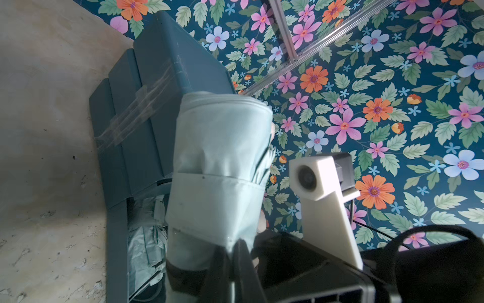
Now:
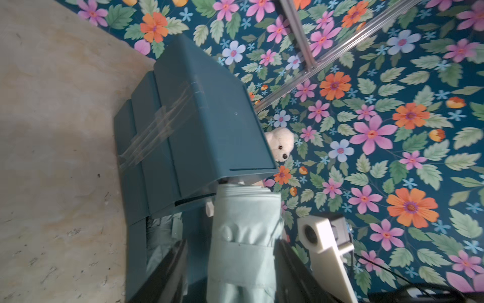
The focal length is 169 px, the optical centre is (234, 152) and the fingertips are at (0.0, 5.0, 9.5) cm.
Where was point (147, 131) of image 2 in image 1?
[127, 111]
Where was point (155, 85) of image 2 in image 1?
[135, 64]
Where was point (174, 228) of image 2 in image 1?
[156, 211]
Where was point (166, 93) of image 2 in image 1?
[147, 72]
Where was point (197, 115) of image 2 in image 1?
[179, 95]
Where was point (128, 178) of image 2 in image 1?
[107, 160]
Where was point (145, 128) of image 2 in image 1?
[125, 108]
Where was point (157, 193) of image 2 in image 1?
[138, 173]
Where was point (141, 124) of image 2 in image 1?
[119, 105]
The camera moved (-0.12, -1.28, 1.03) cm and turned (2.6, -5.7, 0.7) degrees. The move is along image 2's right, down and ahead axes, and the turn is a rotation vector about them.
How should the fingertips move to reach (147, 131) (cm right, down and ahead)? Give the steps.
Same point in image 1: (127, 111)
Lens distortion: small
Without the rotation = (127, 111) rotated by (-2.6, 5.7, -0.7) degrees = (150, 122)
Disparity in y = 122 - 131 = -9 px, too small to triangulate
Depth ≈ 25.9 cm
Right of the camera ≈ -13.2 cm
Down from the camera ≈ -3.1 cm
From the fingertips = (right, down, depth) - fingertips = (-13.2, -3.1, 25.9) - (0.0, 5.0, 9.5) = (-13.2, -8.1, 16.4) cm
Between the fingers? no
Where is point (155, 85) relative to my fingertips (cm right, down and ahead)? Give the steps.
Same point in image 1: (135, 64)
Lens distortion: small
Without the rotation = (135, 64) rotated by (-2.6, 5.7, -0.7) degrees = (157, 79)
Disparity in y = 79 - 85 = -6 px, too small to triangulate
Depth ≈ 26.5 cm
Right of the camera ≈ -12.4 cm
Down from the camera ≈ -9.8 cm
From the fingertips = (right, down, depth) - fingertips = (-12.4, -9.8, 26.5) - (0.0, 5.0, 9.5) = (-12.4, -14.8, 17.0) cm
Between the fingers? no
